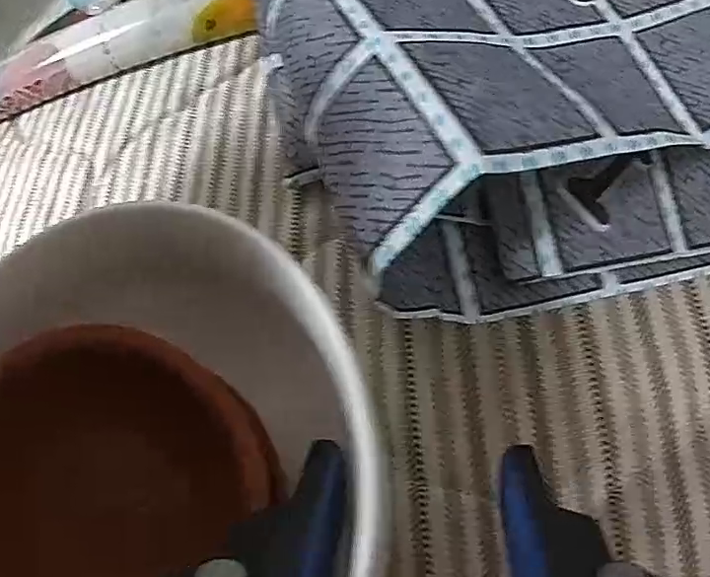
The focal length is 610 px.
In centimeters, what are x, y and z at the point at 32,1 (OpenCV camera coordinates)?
(-23.0, -19.9, 34.6)

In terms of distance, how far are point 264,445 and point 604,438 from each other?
0.082m

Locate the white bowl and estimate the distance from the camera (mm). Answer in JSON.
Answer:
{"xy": [175, 268], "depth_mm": 132}

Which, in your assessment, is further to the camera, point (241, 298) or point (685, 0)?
point (685, 0)

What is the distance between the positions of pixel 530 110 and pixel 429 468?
3.43 inches

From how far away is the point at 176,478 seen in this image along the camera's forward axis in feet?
0.380

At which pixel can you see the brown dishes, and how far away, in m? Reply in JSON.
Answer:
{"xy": [95, 473], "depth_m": 0.114}

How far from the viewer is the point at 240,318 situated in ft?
0.426

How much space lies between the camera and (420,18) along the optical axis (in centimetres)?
13.7

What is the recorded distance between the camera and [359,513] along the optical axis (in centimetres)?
8.6

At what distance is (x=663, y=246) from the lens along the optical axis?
0.491 feet

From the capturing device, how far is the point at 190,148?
0.717ft

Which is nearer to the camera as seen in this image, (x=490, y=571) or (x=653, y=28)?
(x=490, y=571)

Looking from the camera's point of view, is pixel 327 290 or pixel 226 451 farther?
pixel 327 290

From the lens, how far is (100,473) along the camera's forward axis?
4.52 inches

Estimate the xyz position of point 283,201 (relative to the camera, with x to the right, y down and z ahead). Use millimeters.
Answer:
(-24, -28, 197)

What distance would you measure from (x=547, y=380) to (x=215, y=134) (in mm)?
148

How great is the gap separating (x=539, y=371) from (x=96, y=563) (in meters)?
0.115

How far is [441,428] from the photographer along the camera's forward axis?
14.8cm
